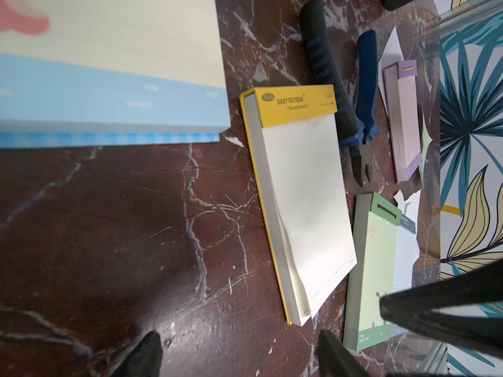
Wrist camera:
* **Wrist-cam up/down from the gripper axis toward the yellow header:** Up
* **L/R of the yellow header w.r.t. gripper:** Right
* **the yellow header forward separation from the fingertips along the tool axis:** 9.2 centimeters
